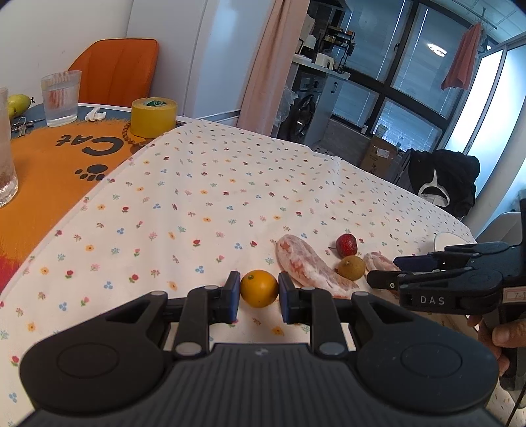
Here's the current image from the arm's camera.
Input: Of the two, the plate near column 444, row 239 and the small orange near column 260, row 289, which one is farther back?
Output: The plate is deeper.
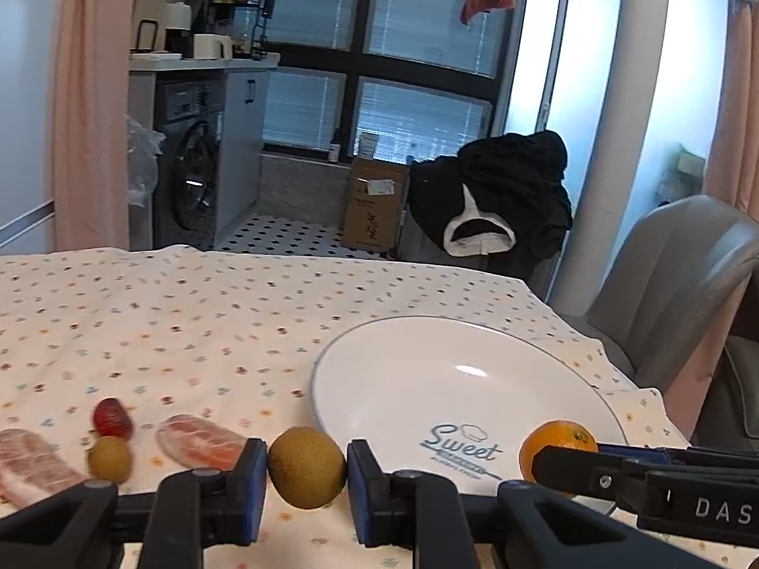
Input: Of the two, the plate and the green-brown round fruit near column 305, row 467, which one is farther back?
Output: The plate is deeper.
